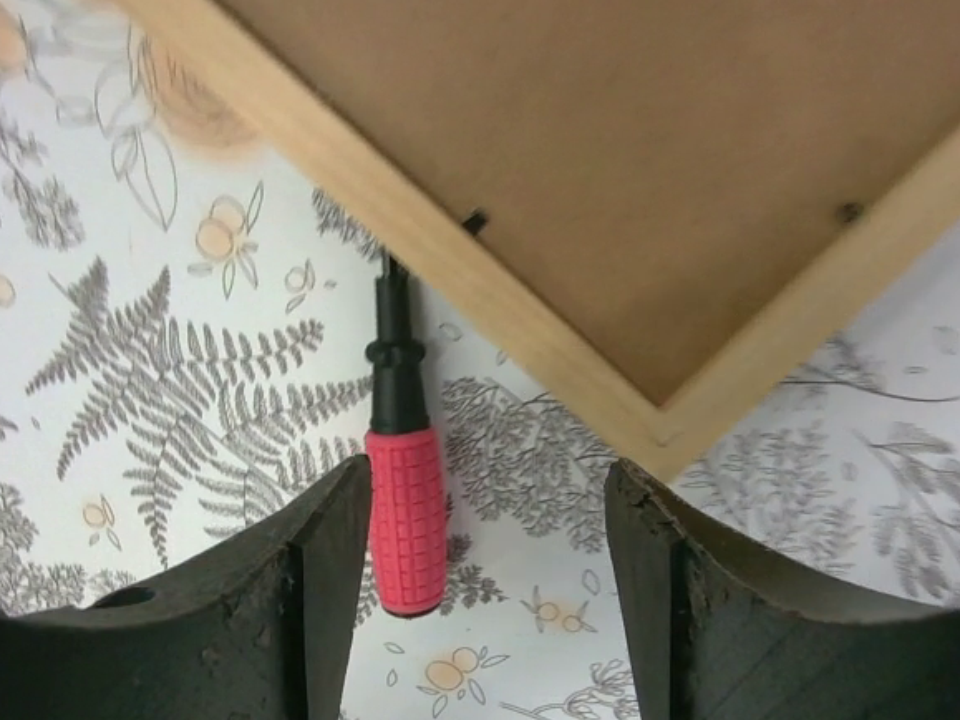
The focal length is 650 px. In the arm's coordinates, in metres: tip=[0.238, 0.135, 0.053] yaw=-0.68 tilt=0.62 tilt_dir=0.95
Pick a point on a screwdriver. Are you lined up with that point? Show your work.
Screwdriver: at (408, 511)
Spot straight below the gripper: (492, 418)
Offset right in the image ≈ -0.023 m
Offset up in the image ≈ -0.021 m
Image right, in the arm's axes = (cos(yaw), sin(yaw)) = (cos(-0.68), sin(-0.68)) = (0.778, -0.629)
Image up, in the arm's axes = (-sin(yaw), cos(yaw)) = (0.629, 0.778)
Move = offset right × image right + offset up × image up = -0.023 × (0.778, -0.629) + (-0.021) × (0.629, 0.778) = (-0.031, -0.002) m
Target = tip + move = (0.238, 0.135) + (-0.031, -0.002) = (0.207, 0.133) m
Distance to move = √((-0.031)² + (-0.002)²) = 0.031 m
Lined up (within 0.02 m)? 0.031 ≥ 0.02, so no
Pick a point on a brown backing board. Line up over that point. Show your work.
Brown backing board: at (662, 153)
Spot straight below the gripper: (492, 418)
Offset right in the image ≈ 0.042 m
Offset up in the image ≈ 0.072 m
Image right, in the arm's axes = (cos(yaw), sin(yaw)) = (cos(-0.68), sin(-0.68)) = (0.778, -0.629)
Image up, in the arm's axes = (-sin(yaw), cos(yaw)) = (0.629, 0.778)
Move = offset right × image right + offset up × image up = 0.042 × (0.778, -0.629) + 0.072 × (0.629, 0.778) = (0.078, 0.030) m
Target = tip + move = (0.238, 0.135) + (0.078, 0.030) = (0.316, 0.165) m
Distance to move = √(0.078² + 0.030²) = 0.084 m
Lined up already (within 0.02 m)? 0.084 ≥ 0.02, so no
